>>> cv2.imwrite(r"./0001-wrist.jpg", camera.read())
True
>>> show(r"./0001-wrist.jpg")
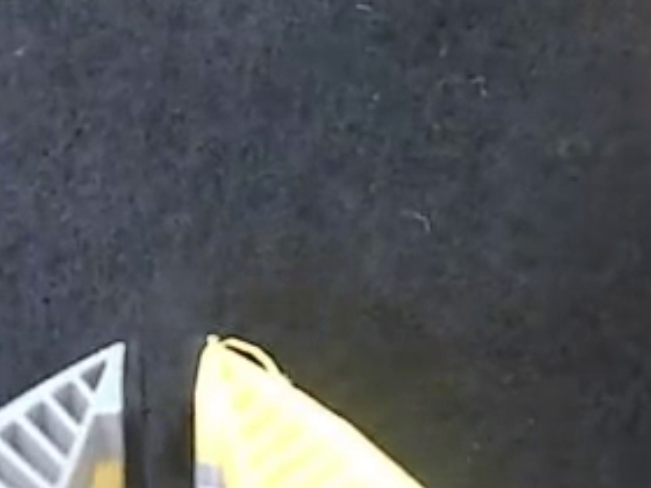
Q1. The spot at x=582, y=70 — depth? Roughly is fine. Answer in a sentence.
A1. The camera is separated from the spot at x=582, y=70 by 6 inches.

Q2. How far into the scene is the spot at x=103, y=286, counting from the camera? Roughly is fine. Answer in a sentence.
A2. The z-distance from the camera to the spot at x=103, y=286 is 5 inches.

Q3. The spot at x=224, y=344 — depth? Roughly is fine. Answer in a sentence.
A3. From where the picture was taken, the spot at x=224, y=344 is about 5 inches away.

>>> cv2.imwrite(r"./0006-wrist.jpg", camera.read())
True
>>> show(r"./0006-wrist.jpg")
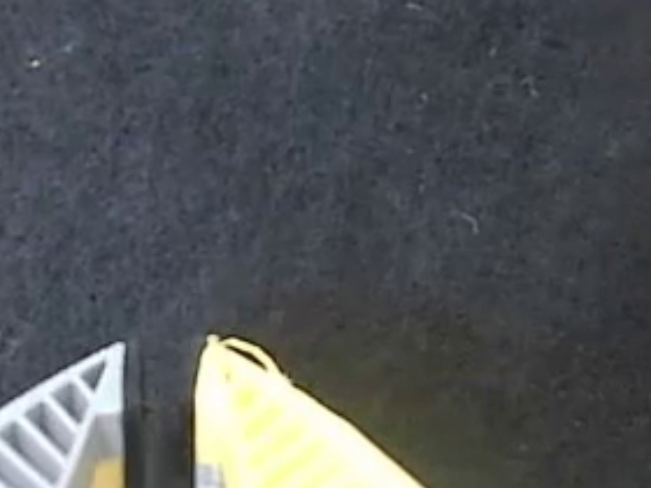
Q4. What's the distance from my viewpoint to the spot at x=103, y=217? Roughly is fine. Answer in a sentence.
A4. The picture puts the spot at x=103, y=217 at a depth of 5 inches.

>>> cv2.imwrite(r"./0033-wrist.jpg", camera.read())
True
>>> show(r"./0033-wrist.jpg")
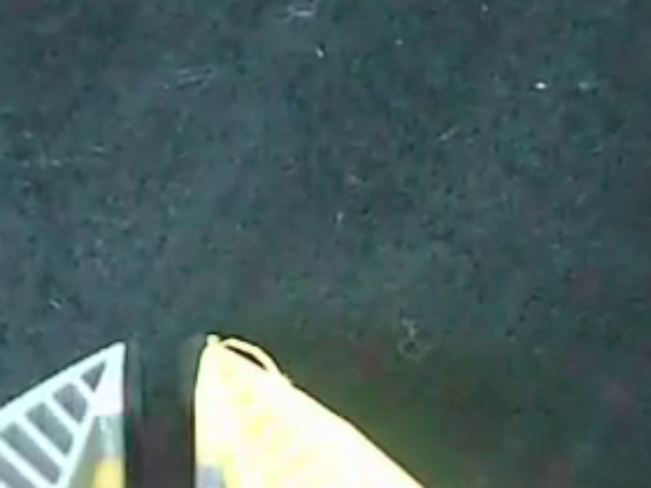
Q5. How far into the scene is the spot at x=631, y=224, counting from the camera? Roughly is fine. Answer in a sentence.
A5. The estimated depth of the spot at x=631, y=224 from the camera is 6 inches.

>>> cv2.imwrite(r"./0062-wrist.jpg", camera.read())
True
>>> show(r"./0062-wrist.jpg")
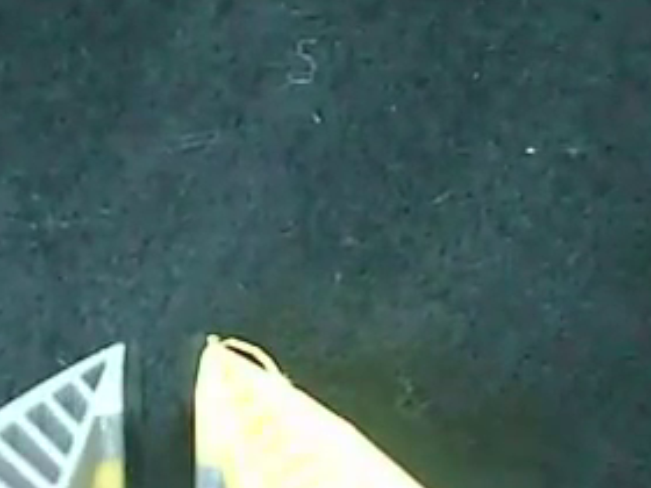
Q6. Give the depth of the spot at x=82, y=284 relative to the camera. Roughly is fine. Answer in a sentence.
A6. From the lens, the spot at x=82, y=284 is about 5 inches away.

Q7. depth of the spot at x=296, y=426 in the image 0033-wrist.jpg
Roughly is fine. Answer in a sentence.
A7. Along the camera's viewing axis, the spot at x=296, y=426 in the image 0033-wrist.jpg is 4 inches out.

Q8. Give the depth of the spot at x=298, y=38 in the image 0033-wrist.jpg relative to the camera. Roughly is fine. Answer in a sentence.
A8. The spot at x=298, y=38 in the image 0033-wrist.jpg lies at roughly 5 inches from the camera.

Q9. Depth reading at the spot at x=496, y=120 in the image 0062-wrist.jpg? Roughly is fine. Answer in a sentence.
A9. The spot at x=496, y=120 in the image 0062-wrist.jpg sits 6 inches from the camera.

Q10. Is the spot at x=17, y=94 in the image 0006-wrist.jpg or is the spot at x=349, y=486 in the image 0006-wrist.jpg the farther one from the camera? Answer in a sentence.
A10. Of the spot at x=17, y=94 in the image 0006-wrist.jpg and the spot at x=349, y=486 in the image 0006-wrist.jpg, the one with the larger depth is the spot at x=17, y=94 in the image 0006-wrist.jpg.

